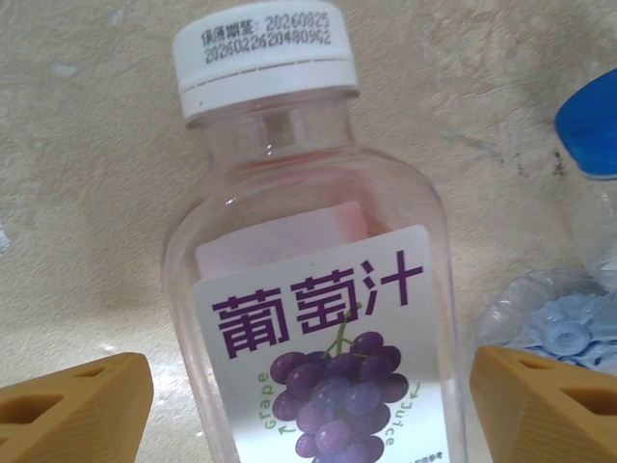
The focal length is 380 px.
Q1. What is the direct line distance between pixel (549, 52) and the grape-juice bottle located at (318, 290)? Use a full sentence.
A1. The real-world distance between pixel (549, 52) and the grape-juice bottle located at (318, 290) is approximately 12.0 centimeters.

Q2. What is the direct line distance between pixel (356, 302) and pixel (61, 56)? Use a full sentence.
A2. The real-world distance between pixel (356, 302) and pixel (61, 56) is approximately 9.6 centimeters.

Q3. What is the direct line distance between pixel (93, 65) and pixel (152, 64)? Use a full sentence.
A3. The real-world distance between pixel (93, 65) and pixel (152, 64) is approximately 1.5 centimeters.

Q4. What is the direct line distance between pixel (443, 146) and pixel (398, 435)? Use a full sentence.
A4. The real-world distance between pixel (443, 146) and pixel (398, 435) is approximately 8.9 centimeters.

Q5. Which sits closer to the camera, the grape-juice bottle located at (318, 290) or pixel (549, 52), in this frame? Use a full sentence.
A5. The nearer to the camera, of the grape-juice bottle located at (318, 290) and pixel (549, 52), is the grape-juice bottle located at (318, 290).

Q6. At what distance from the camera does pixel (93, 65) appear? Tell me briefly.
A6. From the lens, pixel (93, 65) is about 9.8 centimeters away.

